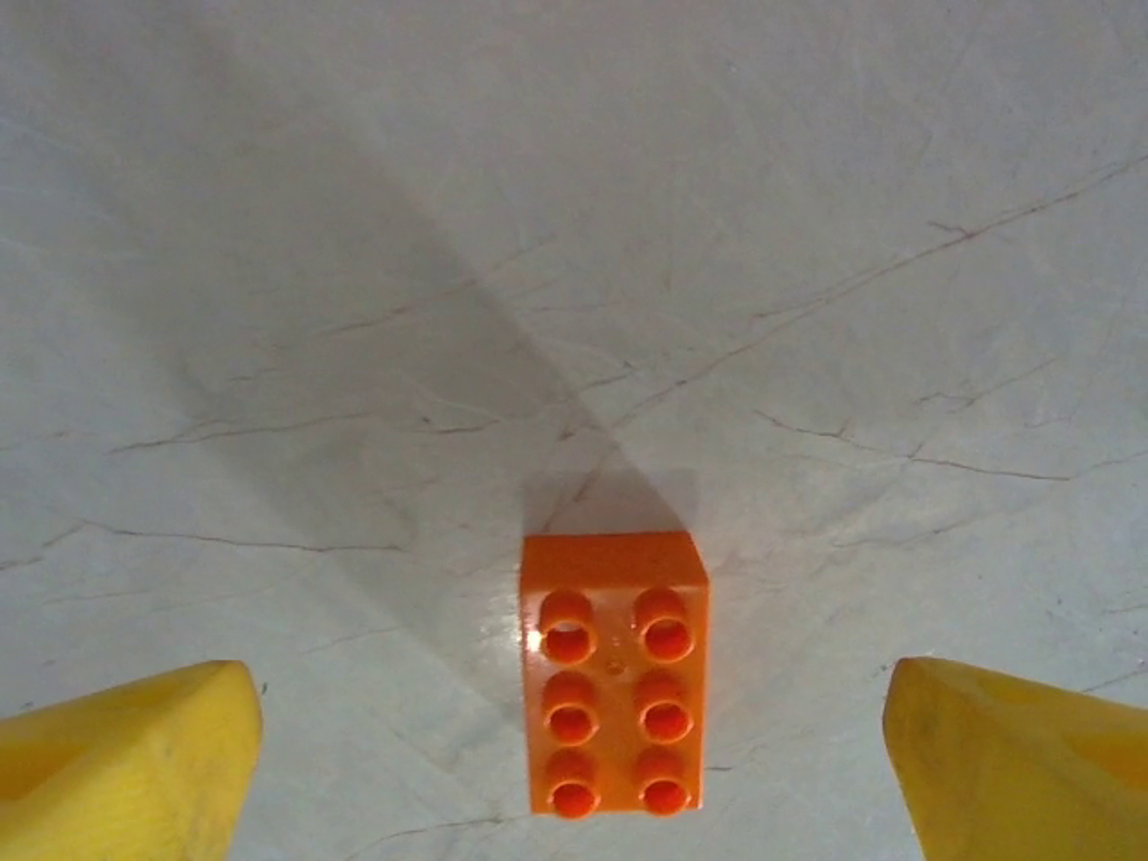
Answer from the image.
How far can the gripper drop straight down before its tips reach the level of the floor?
0.043 m
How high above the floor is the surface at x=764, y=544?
0.000 m
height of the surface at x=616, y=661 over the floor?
0.019 m
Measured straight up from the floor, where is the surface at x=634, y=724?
0.019 m
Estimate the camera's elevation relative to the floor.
0.122 m
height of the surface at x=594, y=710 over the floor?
0.022 m
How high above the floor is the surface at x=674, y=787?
0.020 m
